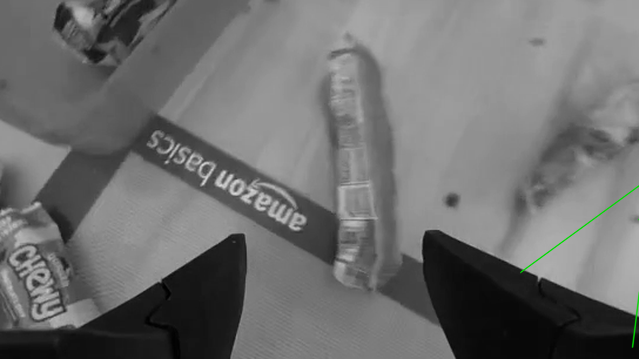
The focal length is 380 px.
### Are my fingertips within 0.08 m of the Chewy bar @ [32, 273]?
no

